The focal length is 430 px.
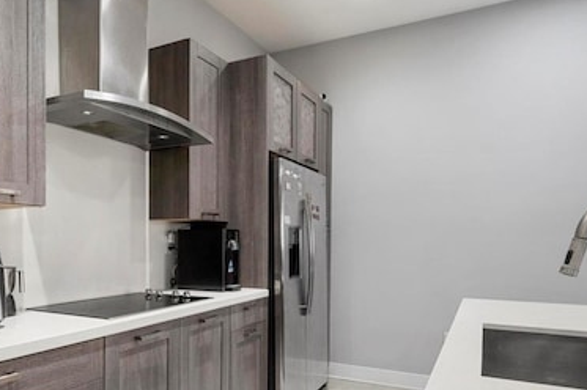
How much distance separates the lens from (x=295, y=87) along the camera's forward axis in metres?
3.34

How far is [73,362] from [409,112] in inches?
126

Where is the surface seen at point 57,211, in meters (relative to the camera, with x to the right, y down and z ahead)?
(-1.16, 0.08, 2.01)

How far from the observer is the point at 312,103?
3654mm

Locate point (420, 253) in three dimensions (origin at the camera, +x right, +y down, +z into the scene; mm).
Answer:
(1028, 499, 3652)

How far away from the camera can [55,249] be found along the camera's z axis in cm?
200

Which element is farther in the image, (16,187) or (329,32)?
(329,32)

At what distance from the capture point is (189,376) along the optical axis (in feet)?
6.58

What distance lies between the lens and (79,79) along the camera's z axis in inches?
78.5

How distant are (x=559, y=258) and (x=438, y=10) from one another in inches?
82.1

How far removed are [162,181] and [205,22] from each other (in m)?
1.40

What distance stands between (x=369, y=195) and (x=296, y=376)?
1.67 metres

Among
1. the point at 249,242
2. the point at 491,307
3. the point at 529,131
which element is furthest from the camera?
the point at 529,131

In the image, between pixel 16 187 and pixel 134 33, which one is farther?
pixel 134 33

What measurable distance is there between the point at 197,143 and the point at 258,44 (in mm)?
1933

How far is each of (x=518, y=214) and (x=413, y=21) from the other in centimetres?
177

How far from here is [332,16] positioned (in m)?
3.62

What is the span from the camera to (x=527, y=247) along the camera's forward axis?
3.37 meters

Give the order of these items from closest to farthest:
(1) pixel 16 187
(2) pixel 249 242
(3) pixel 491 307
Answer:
(1) pixel 16 187 → (3) pixel 491 307 → (2) pixel 249 242

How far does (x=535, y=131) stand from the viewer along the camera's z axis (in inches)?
135

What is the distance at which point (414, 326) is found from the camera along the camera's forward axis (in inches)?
142

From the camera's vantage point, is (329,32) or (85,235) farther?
(329,32)

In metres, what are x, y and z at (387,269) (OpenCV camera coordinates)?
(0.78, 0.65, 3.74)
